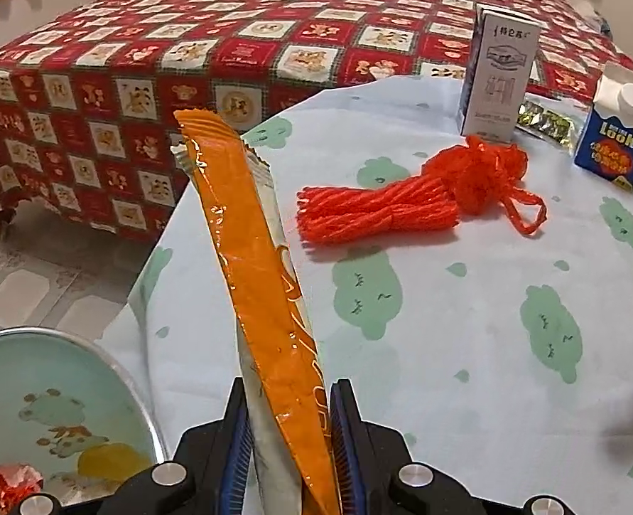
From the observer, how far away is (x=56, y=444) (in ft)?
1.029

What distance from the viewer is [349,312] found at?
25.1 centimetres

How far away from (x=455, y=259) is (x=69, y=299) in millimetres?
1030

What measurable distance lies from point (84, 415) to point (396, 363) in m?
0.250

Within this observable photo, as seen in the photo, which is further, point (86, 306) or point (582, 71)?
point (86, 306)

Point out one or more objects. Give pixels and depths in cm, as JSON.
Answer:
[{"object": "round table", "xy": [504, 387], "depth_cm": 21.7}, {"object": "long orange snack wrapper", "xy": [269, 316], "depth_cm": 9.9}, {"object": "pale green bin", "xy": [20, 444], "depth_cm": 28.2}, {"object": "red patterned cover", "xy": [290, 31], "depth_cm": 62.2}]

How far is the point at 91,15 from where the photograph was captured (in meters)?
0.911

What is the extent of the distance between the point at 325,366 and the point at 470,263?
5.01 inches

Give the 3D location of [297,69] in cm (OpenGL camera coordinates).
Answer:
(-2.3, 25.5, -55.6)

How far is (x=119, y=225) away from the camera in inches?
36.15

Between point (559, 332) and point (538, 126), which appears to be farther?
point (538, 126)

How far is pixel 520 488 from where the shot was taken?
175mm

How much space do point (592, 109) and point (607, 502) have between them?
0.337 metres

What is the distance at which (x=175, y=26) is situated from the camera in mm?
707

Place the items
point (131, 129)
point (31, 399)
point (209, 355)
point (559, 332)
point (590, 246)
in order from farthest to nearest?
point (131, 129) → point (590, 246) → point (31, 399) → point (559, 332) → point (209, 355)

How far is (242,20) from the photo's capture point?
0.684 meters

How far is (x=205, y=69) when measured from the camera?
0.591m

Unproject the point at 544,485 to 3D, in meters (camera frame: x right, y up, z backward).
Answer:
(0.115, -0.110, -0.175)
